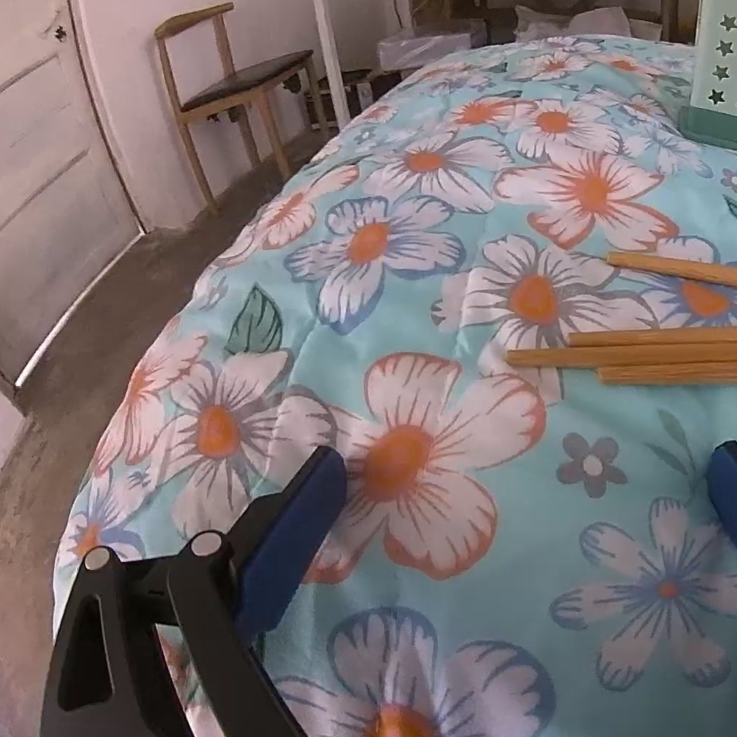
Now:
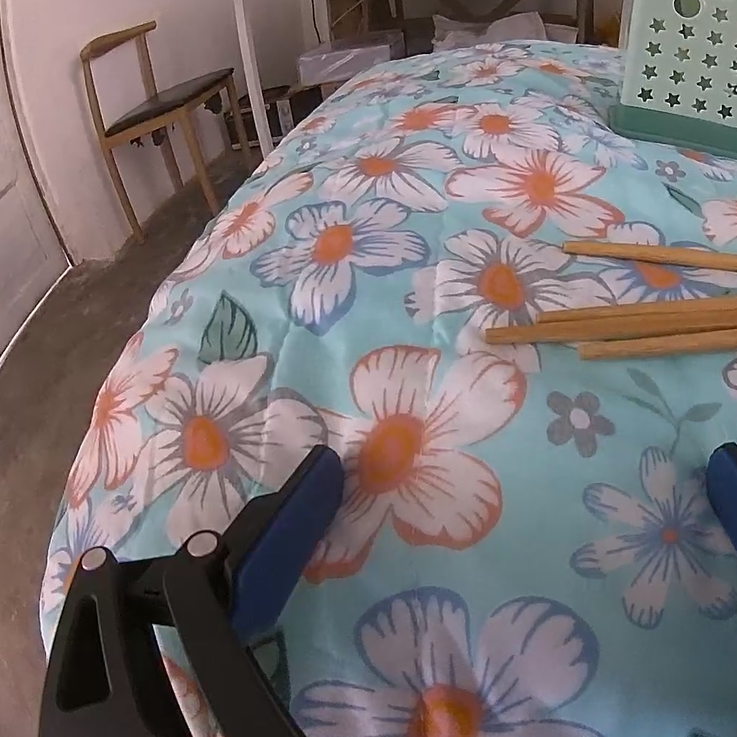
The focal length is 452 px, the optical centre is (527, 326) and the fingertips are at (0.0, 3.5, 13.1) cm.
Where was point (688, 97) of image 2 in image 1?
out of view
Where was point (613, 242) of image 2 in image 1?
[662, 256]
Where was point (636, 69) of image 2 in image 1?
[707, 69]
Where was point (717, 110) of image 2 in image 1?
out of view
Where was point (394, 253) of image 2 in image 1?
[427, 256]
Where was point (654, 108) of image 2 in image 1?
[725, 112]
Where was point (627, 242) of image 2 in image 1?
[678, 257]
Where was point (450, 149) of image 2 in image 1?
[504, 146]
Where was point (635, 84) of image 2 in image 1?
[706, 85]
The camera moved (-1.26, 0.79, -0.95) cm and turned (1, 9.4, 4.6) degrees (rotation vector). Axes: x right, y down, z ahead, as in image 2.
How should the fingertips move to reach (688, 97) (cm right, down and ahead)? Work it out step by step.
Same point in image 1: out of view, so can't triangulate
Depth ≈ 25.1 cm
Right of the camera ≈ 10.4 cm
Down from the camera ≈ -14.8 cm
Offset = (right, down, depth) − fingertips = (10.4, -14.8, 25.1) − (0.0, 3.5, 13.1) = (10.4, -18.3, 12.0) cm
Between the fingers? no
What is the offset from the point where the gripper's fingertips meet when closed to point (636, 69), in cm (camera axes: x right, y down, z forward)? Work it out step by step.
Same point in image 1: (707, 69)
Lens distortion: too large to triangulate
Depth ≈ 24.4 cm
Right of the camera ≈ 6.9 cm
Down from the camera ≈ -16.1 cm
Offset = (right, down, depth) − fingertips = (6.9, -16.1, 24.4) − (0.0, 3.5, 13.1) = (6.9, -19.6, 11.3) cm
Between the fingers? no
